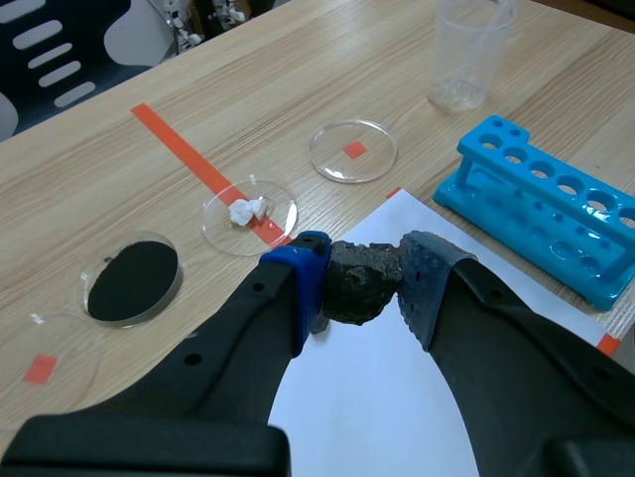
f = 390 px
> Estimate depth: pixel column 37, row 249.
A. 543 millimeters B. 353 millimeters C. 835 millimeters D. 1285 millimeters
B
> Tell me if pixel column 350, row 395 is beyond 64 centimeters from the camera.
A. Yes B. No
B
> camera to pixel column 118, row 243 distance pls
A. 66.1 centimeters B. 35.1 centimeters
B
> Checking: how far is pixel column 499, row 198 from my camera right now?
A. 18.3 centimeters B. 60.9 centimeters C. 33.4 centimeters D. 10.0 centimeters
C
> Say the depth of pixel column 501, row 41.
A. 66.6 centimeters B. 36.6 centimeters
B
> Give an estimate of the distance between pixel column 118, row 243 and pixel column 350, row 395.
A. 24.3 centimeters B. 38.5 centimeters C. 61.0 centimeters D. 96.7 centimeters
A
